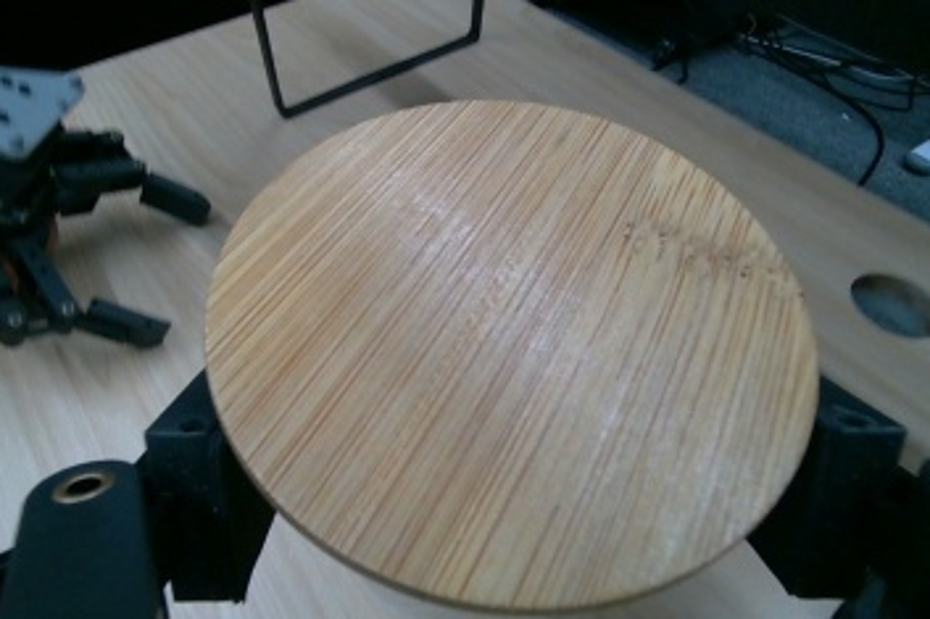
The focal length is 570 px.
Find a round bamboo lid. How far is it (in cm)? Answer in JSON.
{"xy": [507, 343], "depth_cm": 7.2}
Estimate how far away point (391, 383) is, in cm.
6.8
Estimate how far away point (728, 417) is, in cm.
6.7
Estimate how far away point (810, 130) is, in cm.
149.8
